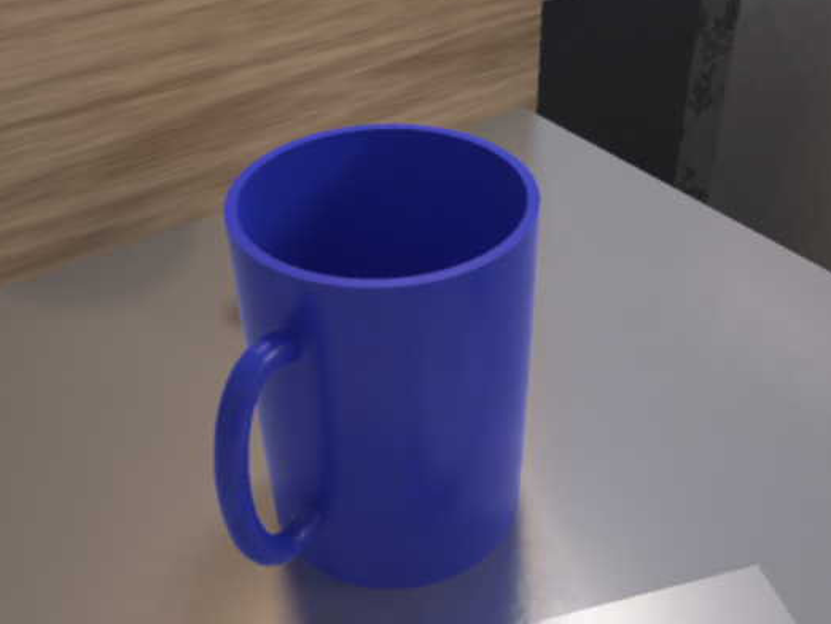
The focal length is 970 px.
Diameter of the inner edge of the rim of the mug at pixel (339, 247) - 9 cm
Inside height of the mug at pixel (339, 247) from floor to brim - 13 cm
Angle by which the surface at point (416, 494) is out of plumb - 1°
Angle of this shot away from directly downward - 52°
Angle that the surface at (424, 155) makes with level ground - 90°
